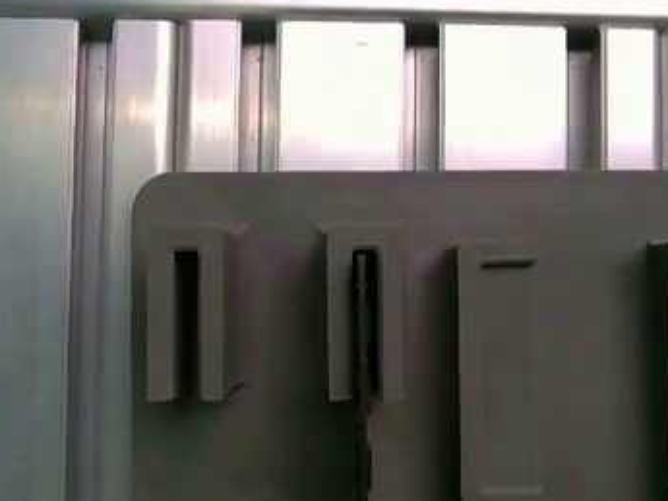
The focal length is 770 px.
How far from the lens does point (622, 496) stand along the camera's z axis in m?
0.176

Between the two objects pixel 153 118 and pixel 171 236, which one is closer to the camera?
pixel 171 236

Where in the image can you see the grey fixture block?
[572,308]

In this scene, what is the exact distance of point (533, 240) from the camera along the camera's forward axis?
0.178m

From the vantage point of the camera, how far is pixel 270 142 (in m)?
0.185

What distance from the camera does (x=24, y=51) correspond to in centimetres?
18.2

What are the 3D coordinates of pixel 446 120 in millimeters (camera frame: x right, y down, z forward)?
(27, -31, 184)

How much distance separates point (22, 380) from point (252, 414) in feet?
0.181

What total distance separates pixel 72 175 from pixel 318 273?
2.49 inches

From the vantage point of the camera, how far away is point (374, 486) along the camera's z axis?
0.174 m

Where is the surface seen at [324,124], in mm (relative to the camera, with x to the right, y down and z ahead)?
(-2, -30, 183)

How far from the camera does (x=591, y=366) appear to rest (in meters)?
0.177

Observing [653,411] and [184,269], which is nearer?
[184,269]

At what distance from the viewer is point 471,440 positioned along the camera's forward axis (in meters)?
0.165

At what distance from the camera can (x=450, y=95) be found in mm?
185

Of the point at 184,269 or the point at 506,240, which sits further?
the point at 506,240

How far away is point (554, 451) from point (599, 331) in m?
0.029

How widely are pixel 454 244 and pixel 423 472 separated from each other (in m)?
0.053
